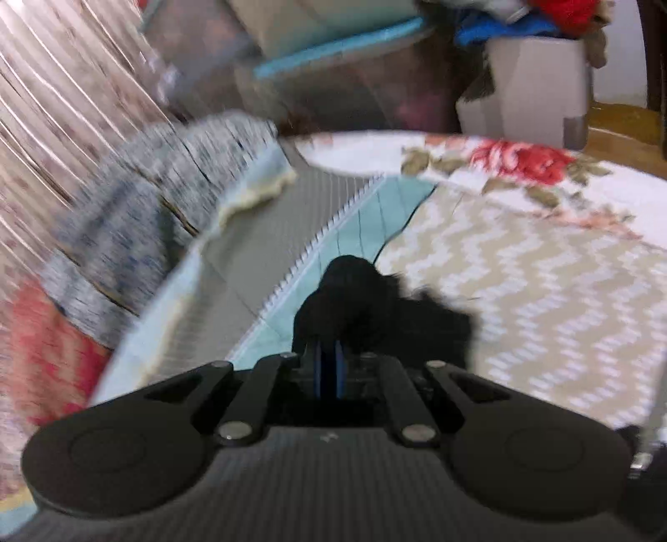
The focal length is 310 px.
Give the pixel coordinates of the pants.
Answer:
[434, 321]

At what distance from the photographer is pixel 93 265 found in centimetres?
43.2

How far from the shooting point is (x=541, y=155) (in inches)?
10.69

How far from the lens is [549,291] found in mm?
193

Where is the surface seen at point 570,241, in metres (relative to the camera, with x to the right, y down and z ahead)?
(0.205, -0.022, 0.201)

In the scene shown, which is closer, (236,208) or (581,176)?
(581,176)

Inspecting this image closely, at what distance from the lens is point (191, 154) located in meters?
0.472

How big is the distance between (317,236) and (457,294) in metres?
0.177

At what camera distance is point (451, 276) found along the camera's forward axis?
0.810ft

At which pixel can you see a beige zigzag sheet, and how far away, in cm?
(521, 271), 21.4 cm

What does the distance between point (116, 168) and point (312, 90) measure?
42.4 cm

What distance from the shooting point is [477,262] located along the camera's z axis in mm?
240

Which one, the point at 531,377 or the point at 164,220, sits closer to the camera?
the point at 531,377

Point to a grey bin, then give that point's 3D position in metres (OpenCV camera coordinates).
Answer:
[538, 88], at (0.248, -0.210, 0.254)

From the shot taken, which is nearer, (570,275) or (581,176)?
(570,275)

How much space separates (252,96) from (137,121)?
59.6cm

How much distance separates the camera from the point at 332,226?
0.354 metres

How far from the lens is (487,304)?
21.8 cm

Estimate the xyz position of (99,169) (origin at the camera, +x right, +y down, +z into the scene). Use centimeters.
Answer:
(-50.9, -22.0, 53.5)

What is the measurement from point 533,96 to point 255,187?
1.306ft
